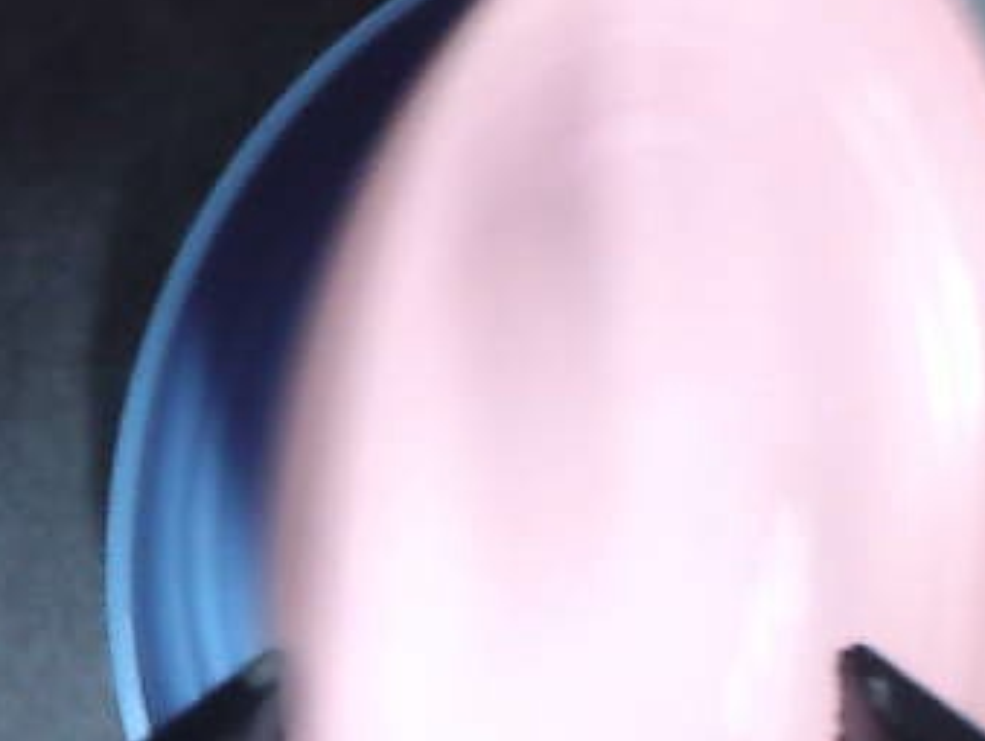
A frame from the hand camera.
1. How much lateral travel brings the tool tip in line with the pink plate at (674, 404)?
right by 0.017m
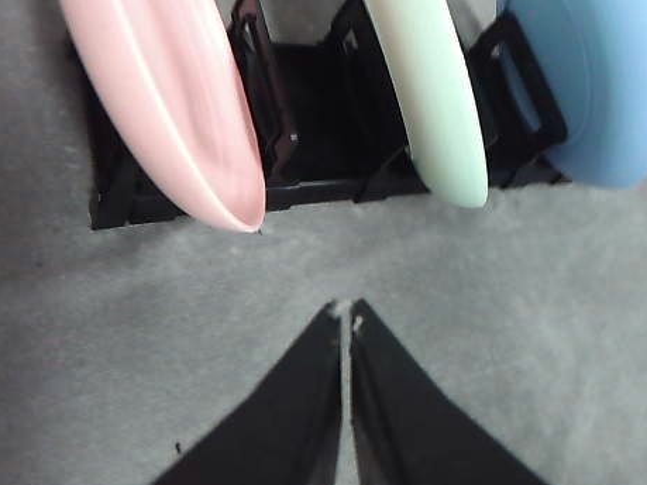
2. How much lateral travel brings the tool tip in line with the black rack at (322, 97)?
left by 0.018m
